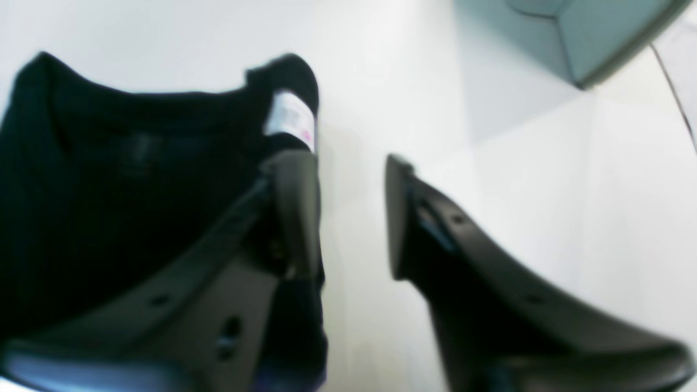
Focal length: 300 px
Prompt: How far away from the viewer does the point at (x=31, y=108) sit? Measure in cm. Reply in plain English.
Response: Seen from the camera, the point at (x=31, y=108) lies at a depth of 20.7 centimetres.

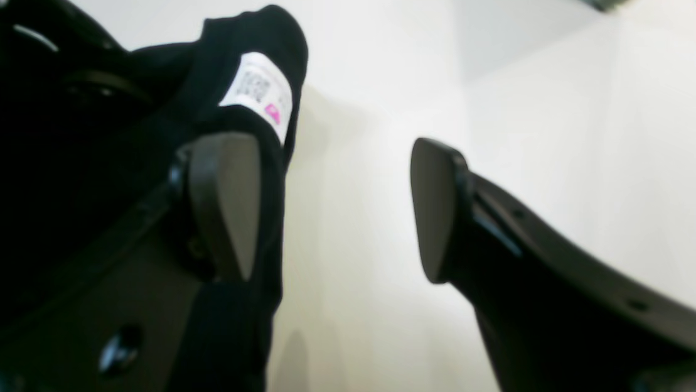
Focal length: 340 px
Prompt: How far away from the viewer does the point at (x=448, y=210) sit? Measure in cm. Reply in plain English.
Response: Seen from the camera, the point at (x=448, y=210) lies at a depth of 8.5 centimetres.

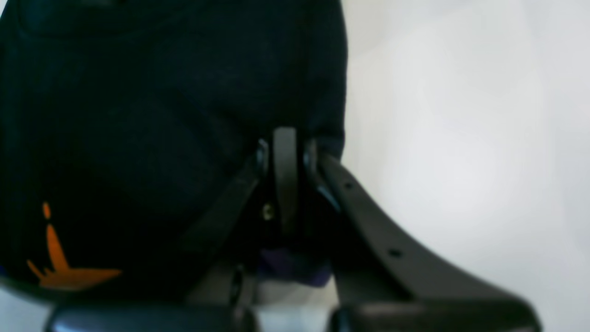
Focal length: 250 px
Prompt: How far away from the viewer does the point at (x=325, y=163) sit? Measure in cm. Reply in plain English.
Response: Seen from the camera, the point at (x=325, y=163) lies at a depth of 9.8 centimetres.

